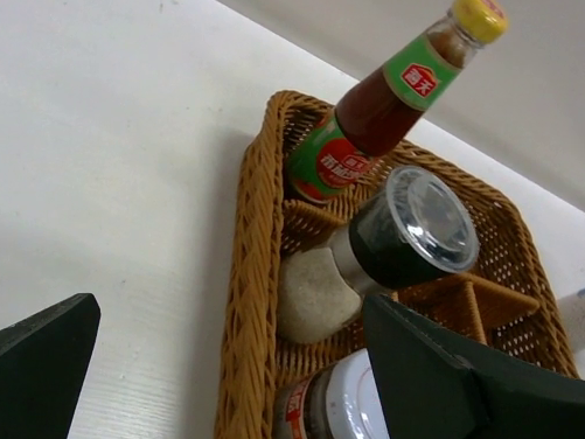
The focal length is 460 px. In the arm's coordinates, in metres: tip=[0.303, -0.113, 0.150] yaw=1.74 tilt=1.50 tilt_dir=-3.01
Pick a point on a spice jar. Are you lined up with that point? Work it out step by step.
Spice jar: at (329, 434)
Spot straight below the gripper: (115, 410)
Gap right in the image ≈ 0.077 m
Gap up in the image ≈ -0.022 m
Image right, in the arm's axes = (cos(yaw), sin(yaw)) = (cos(1.74), sin(1.74)) = (-0.168, 0.986)
Image up, in the arm's axes = (-sin(yaw), cos(yaw)) = (-0.986, -0.168)
Move = gap right * image right + gap up * image up = 0.077 * (-0.168, 0.986) + (-0.022) * (-0.986, -0.168) = (0.009, 0.080) m
New position = tip + move = (0.303, -0.113) + (0.009, 0.080) = (0.312, -0.033) m
Distance to move = sqrt(0.009^2 + 0.080^2) = 0.081 m
Lined up (within 0.02 m)? 0.081 >= 0.02, so no
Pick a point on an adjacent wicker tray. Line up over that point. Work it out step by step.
Adjacent wicker tray: at (516, 320)
Spot straight below the gripper: (115, 410)
Gap right in the image ≈ 0.335 m
Gap up in the image ≈ 0.111 m
Image right, in the arm's axes = (cos(yaw), sin(yaw)) = (cos(1.74), sin(1.74)) = (-0.168, 0.986)
Image up, in the arm's axes = (-sin(yaw), cos(yaw)) = (-0.986, -0.168)
Move = gap right * image right + gap up * image up = 0.335 * (-0.168, 0.986) + 0.111 * (-0.986, -0.168) = (-0.166, 0.312) m
New position = tip + move = (0.303, -0.113) + (-0.166, 0.312) = (0.137, 0.199) m
Distance to move = sqrt((-0.166)^2 + 0.312^2) = 0.353 m
Lined up before the move (within 0.02 m)? 0.353 >= 0.02, so no
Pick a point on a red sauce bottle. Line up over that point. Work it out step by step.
Red sauce bottle: at (374, 116)
Spot straight below the gripper: (115, 410)
Gap right in the image ≈ 0.112 m
Gap up in the image ≈ 0.176 m
Image right, in the arm's axes = (cos(yaw), sin(yaw)) = (cos(1.74), sin(1.74)) = (-0.168, 0.986)
Image up, in the arm's axes = (-sin(yaw), cos(yaw)) = (-0.986, -0.168)
Move = gap right * image right + gap up * image up = 0.112 * (-0.168, 0.986) + 0.176 * (-0.986, -0.168) = (-0.192, 0.081) m
New position = tip + move = (0.303, -0.113) + (-0.192, 0.081) = (0.111, -0.032) m
Distance to move = sqrt((-0.192)^2 + 0.081^2) = 0.208 m
Lined up before the move (within 0.02 m)? 0.208 >= 0.02, so no
